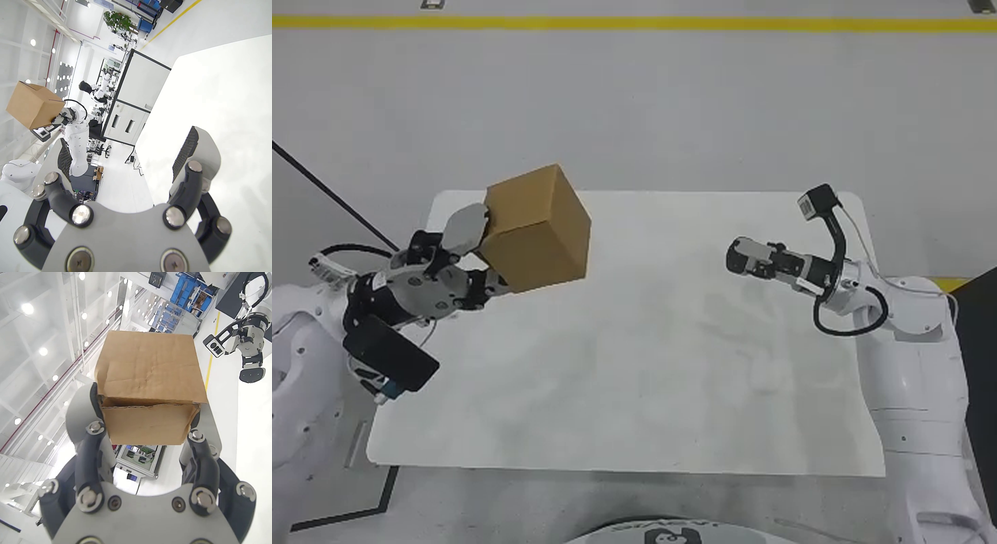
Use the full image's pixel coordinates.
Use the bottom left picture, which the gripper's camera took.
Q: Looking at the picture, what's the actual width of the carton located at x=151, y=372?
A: Approximately 7.3 cm.
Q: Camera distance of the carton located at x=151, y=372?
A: 10.8 cm, roughly.
